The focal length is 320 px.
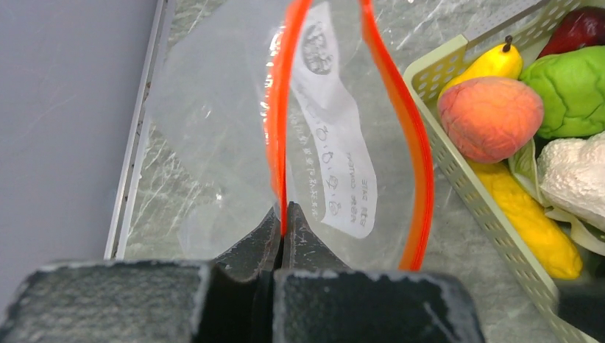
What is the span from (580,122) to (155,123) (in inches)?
17.17

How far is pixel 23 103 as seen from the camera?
1.069 feet

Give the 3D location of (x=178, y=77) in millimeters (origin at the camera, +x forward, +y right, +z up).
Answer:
(423, -166, 125)

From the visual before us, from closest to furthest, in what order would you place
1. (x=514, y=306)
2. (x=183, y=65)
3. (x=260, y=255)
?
(x=260, y=255)
(x=514, y=306)
(x=183, y=65)

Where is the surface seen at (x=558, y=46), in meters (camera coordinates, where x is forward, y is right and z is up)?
(0.294, 0.240, 0.117)

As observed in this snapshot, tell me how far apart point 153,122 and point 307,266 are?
402 millimetres

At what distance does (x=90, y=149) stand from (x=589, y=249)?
51.9cm

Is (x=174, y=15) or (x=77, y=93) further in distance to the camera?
(x=174, y=15)

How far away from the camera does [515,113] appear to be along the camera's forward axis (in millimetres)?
209

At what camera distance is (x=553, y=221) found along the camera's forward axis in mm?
254

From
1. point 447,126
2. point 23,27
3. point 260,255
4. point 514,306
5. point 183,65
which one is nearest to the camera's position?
point 260,255

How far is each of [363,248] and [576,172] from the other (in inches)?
7.20

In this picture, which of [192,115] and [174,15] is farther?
[174,15]

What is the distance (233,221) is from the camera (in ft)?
1.182

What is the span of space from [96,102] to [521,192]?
1.583ft

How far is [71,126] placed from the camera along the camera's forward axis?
14.83 inches

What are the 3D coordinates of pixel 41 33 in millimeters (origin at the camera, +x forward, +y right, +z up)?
(340, -283, 150)

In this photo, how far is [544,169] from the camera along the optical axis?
24.1 centimetres

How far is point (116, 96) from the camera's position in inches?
17.25

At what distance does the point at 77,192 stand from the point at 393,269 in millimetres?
380

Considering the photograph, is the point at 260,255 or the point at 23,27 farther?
the point at 23,27

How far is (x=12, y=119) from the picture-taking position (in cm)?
31.6

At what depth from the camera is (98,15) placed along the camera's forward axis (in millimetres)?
405
